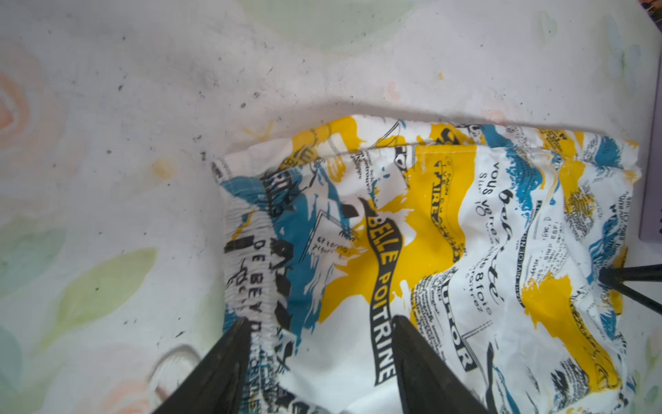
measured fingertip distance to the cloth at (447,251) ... 12 cm
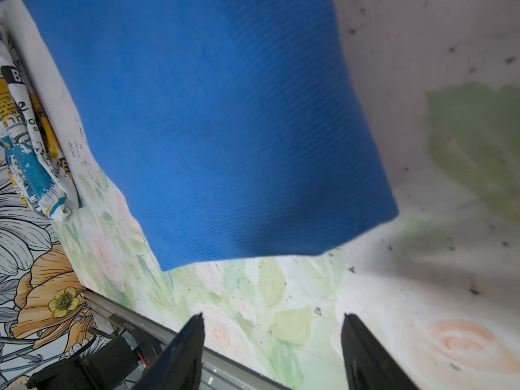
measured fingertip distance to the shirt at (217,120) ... 8 cm
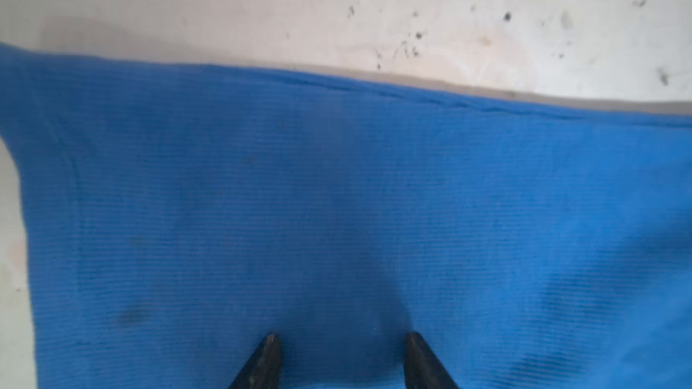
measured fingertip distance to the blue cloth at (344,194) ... 5 cm
